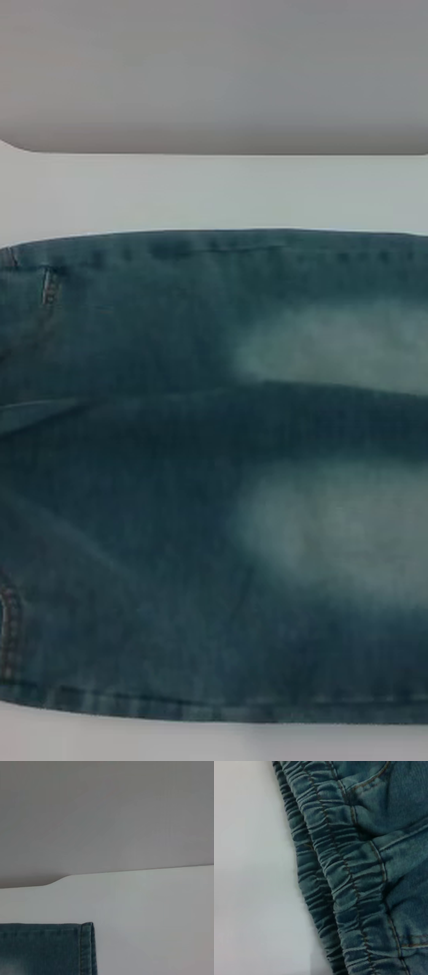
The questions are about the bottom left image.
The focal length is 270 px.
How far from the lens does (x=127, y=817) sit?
1.378ft

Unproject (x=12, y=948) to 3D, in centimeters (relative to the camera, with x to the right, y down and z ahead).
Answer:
(-15.3, 13.0, 43.8)

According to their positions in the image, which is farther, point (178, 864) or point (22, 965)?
point (178, 864)

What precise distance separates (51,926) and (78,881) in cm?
11.1

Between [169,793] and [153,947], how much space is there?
0.226m

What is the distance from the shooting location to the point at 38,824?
1.417 feet

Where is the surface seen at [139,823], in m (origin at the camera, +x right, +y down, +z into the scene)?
(0.052, -0.070, 0.431)

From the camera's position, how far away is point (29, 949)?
17.04 inches

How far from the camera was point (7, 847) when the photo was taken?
1.556 ft

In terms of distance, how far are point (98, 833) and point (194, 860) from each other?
19.1 centimetres

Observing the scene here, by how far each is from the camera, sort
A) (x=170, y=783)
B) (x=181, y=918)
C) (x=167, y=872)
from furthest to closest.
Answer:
(x=167, y=872) → (x=181, y=918) → (x=170, y=783)

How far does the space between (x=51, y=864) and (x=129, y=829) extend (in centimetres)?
16.9

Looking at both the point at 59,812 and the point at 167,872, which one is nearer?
the point at 59,812

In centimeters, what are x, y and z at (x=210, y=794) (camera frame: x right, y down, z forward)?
(14.5, -10.3, 38.8)

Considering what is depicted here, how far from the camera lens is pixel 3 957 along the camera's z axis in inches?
16.87

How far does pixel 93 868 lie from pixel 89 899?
6.5 cm

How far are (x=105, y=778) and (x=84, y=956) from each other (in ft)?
0.854

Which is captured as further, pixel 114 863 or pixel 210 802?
pixel 114 863

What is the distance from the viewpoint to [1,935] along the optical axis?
45.9cm

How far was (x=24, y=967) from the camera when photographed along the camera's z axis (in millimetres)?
412

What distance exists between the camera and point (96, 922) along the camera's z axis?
455 millimetres

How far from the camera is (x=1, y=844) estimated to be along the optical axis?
0.468 meters

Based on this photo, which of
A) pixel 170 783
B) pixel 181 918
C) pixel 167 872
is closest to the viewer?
pixel 170 783
